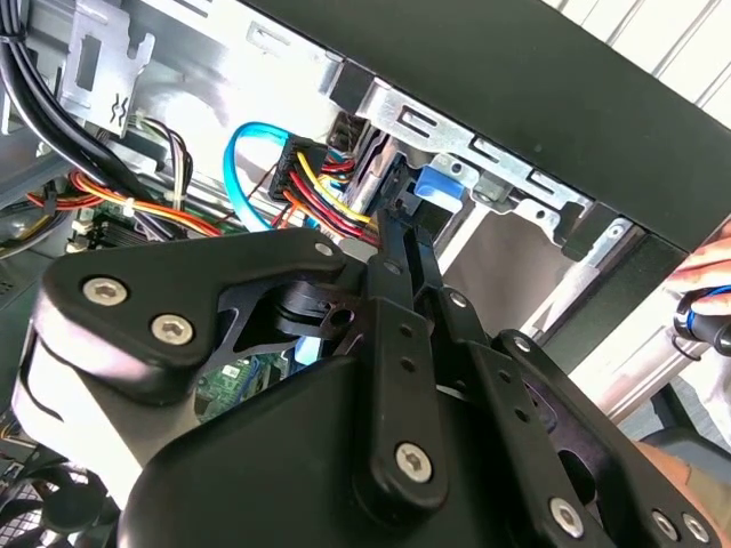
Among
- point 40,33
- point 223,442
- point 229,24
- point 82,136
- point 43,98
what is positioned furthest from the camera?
point 40,33

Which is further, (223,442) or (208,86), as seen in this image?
(208,86)

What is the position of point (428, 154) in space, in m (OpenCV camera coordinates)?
(0.022, -0.040, 0.153)

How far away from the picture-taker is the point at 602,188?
0.454 feet

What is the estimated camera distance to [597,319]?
16.5 centimetres

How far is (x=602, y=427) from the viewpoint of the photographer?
0.319 ft

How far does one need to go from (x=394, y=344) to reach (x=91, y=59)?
0.23m

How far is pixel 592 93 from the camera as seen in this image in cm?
12.4

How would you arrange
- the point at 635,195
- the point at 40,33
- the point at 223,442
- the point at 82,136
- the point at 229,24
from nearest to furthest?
the point at 223,442, the point at 229,24, the point at 635,195, the point at 82,136, the point at 40,33

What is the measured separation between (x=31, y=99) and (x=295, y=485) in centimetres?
18.7

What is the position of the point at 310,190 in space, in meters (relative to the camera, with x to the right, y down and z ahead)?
(-0.021, -0.031, 0.171)

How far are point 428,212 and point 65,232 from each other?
29.7 centimetres

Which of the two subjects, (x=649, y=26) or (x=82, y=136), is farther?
(x=649, y=26)

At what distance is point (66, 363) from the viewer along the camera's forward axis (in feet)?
0.22

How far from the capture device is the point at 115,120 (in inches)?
9.43

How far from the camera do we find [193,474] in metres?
0.06

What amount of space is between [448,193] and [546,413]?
0.08 metres

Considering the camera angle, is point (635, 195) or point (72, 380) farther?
point (635, 195)

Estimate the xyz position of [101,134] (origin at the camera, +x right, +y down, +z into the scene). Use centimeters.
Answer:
(-15.9, -8.3, 27.0)

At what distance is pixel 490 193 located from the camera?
158 mm

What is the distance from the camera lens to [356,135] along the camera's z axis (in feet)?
0.86

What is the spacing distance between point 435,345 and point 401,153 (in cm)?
7.7

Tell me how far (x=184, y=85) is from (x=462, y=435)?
28.4cm
